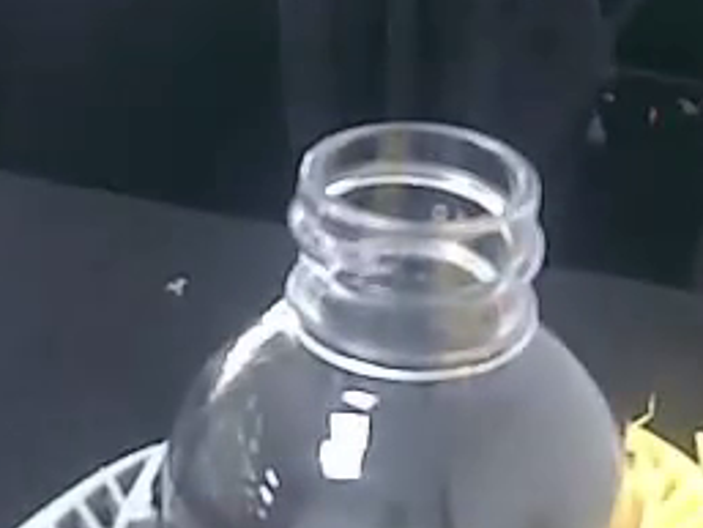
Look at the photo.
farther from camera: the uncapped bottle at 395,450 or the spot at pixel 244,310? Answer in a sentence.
Seen from the camera, of the uncapped bottle at 395,450 and the spot at pixel 244,310 the further one is the spot at pixel 244,310.
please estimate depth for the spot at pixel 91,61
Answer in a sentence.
The z-distance from the camera to the spot at pixel 91,61 is 67.8 centimetres.
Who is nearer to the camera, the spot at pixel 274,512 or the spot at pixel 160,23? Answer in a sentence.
Looking at the spot at pixel 274,512 and the spot at pixel 160,23, the camera sits closer to the spot at pixel 274,512.
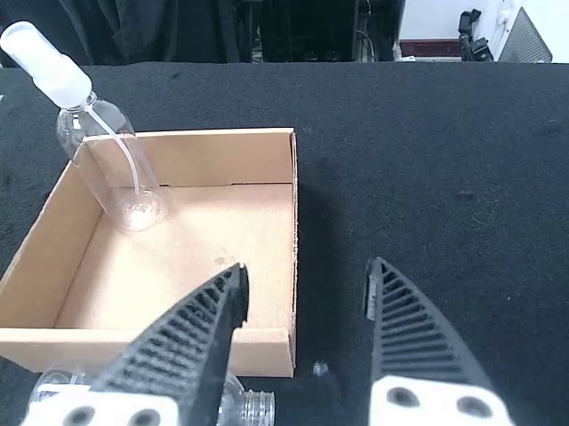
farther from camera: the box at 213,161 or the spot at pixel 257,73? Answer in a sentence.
Seen from the camera, of the box at 213,161 and the spot at pixel 257,73 the further one is the spot at pixel 257,73.
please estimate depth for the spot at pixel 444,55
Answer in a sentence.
The z-distance from the camera to the spot at pixel 444,55 is 123.5 centimetres.
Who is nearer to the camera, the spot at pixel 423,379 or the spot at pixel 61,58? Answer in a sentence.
Looking at the spot at pixel 423,379 and the spot at pixel 61,58, the camera sits closer to the spot at pixel 423,379.
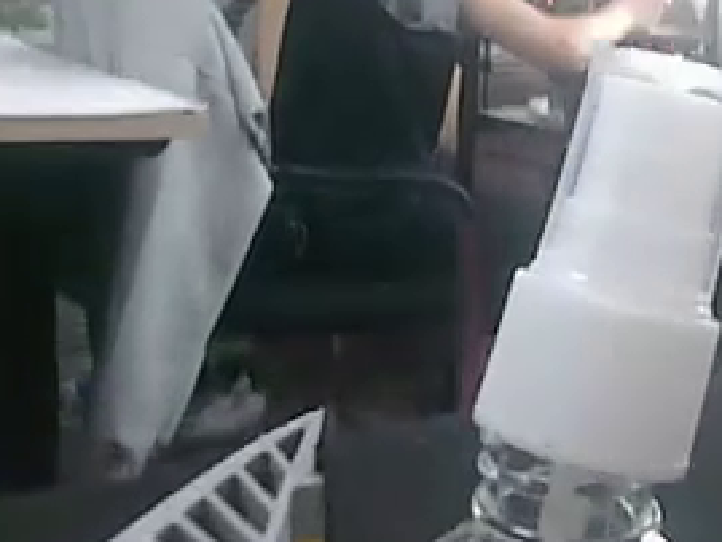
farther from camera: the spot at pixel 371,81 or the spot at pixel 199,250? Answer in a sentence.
Seen from the camera, of the spot at pixel 371,81 and the spot at pixel 199,250 the further one is the spot at pixel 371,81.
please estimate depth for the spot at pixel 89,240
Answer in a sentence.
The z-distance from the camera to the spot at pixel 89,240 is 131.6 centimetres.
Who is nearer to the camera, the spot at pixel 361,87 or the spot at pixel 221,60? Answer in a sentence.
Looking at the spot at pixel 361,87 and the spot at pixel 221,60, the camera sits closer to the spot at pixel 221,60.
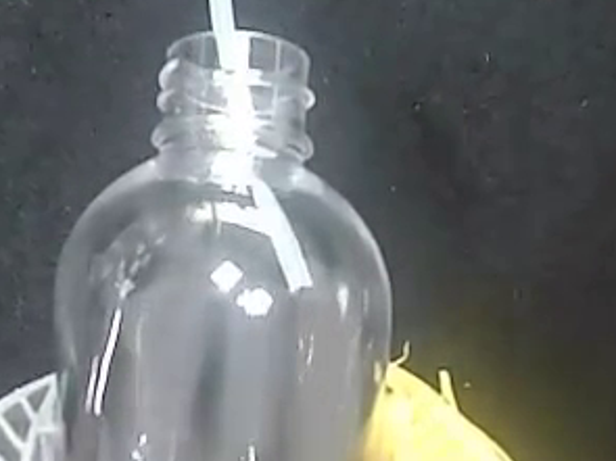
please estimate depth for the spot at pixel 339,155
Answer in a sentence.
The z-distance from the camera to the spot at pixel 339,155 is 17.6 centimetres.
